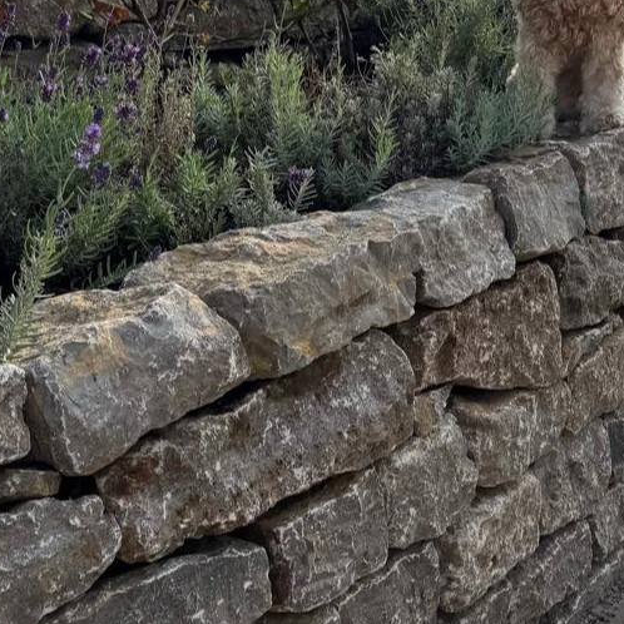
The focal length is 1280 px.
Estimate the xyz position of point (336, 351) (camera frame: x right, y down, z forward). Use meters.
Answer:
(0.06, 0.09, 2.91)

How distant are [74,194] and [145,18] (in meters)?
1.88

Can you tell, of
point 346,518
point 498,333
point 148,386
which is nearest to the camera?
point 148,386

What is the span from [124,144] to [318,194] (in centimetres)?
65

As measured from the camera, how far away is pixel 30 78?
13.7 feet

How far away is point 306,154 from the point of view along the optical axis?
3.71 meters

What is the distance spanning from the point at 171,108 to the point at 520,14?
138 centimetres

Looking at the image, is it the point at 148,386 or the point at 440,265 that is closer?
the point at 148,386

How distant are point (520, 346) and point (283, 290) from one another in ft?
3.59

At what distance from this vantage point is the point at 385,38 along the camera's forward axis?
5.37 metres

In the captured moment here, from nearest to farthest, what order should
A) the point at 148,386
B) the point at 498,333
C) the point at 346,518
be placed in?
1. the point at 148,386
2. the point at 346,518
3. the point at 498,333

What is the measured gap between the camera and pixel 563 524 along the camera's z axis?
12.7ft

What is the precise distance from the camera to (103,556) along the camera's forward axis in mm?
2354

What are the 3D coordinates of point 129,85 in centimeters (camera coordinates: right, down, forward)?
(-53, -66, 370)

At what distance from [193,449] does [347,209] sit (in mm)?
1177

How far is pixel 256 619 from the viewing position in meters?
2.72

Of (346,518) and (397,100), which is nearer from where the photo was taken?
(346,518)

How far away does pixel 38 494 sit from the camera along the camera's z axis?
229cm

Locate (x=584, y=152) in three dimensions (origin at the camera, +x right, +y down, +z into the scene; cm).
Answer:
(85, -50, 400)

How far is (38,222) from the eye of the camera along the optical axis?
3.02 meters

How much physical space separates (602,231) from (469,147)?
631 mm

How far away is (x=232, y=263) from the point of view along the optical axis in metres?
2.86
